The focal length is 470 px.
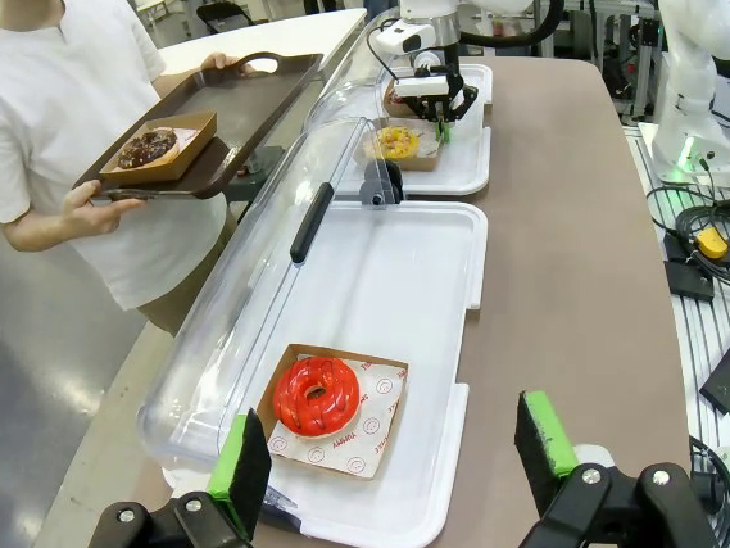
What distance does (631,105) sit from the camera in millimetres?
2233

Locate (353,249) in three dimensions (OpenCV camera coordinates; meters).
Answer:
(-0.016, -0.034, 0.644)

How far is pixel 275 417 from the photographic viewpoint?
0.483 metres

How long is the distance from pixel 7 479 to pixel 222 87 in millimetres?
1860

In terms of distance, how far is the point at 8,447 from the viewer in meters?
1.521

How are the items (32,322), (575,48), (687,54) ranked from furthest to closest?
(575,48), (32,322), (687,54)

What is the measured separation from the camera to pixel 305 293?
607 millimetres

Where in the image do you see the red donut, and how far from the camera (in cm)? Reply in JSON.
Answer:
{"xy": [314, 394], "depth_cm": 47.5}

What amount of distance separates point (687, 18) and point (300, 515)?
3.302 feet

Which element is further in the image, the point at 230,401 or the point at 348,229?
the point at 348,229

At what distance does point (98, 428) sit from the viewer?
5.049 ft

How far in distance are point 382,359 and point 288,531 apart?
204 mm

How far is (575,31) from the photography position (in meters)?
2.428

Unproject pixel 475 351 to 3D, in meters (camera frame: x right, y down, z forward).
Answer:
(0.124, 0.086, 0.510)

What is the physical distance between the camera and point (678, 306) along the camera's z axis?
0.648m

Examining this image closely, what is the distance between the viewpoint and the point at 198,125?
0.580m

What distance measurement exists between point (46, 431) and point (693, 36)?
2430 mm

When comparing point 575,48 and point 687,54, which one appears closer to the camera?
point 687,54
